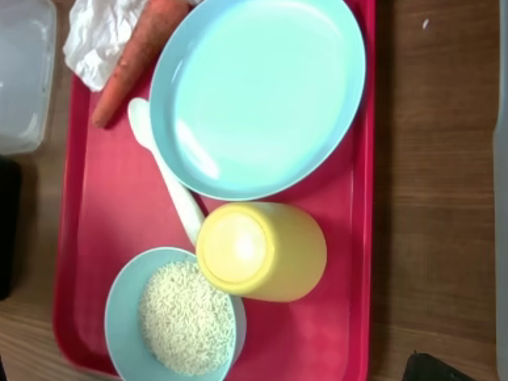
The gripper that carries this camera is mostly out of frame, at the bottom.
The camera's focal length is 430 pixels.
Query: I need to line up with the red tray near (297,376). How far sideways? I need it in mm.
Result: The arm's lateral step to align the jaws with the red tray near (297,376) is 71 mm to the right.
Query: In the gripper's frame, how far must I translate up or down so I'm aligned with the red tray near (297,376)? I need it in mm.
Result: The up/down move of the end effector in its own frame that lines it up with the red tray near (297,376) is 167 mm down.
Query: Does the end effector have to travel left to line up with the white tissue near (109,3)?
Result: Yes.
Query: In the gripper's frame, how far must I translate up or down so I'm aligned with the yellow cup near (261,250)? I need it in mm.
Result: For the arm to point straight at the yellow cup near (261,250), its up/down shift in the end effector's frame is 49 mm down.
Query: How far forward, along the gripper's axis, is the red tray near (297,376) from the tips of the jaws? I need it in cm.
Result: The remaining forward travel before the fingers are even with the red tray near (297,376) is 16.7 cm.
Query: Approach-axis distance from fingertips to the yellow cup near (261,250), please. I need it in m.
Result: The along-axis distance from the fingertips to the yellow cup near (261,250) works out to 0.147 m.
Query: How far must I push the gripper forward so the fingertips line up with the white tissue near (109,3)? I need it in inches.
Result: Ignoring sideways offset, the white tissue near (109,3) is ahead of the fingertips along the approach axis by 15.5 in.
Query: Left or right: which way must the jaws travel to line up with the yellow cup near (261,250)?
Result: With the gripper as reference, the yellow cup near (261,250) sits to the right.
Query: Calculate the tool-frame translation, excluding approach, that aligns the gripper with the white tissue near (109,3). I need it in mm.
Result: The in-plane displacement from the gripper axis to the white tissue near (109,3) amounts to 92 mm to the left and 90 mm up.
